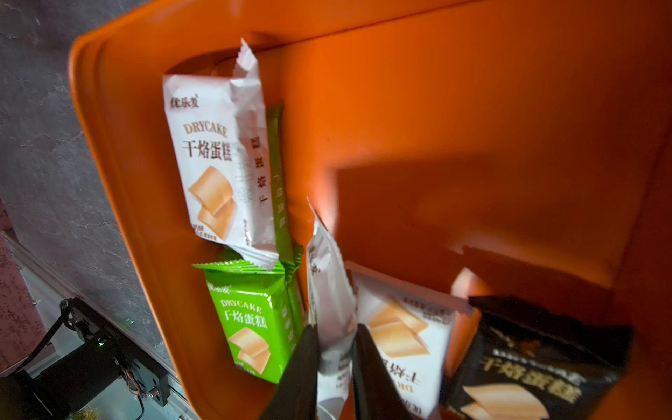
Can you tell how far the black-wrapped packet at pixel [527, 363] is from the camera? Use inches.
Approximately 3.5in.
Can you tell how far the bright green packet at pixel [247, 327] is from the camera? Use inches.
Approximately 5.3in.
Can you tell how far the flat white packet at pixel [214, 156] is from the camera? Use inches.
Approximately 4.0in.
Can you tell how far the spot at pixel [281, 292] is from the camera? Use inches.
Approximately 5.0in.
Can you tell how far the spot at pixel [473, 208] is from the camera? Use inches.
Approximately 3.8in.
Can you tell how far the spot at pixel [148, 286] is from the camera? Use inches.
Approximately 4.4in.
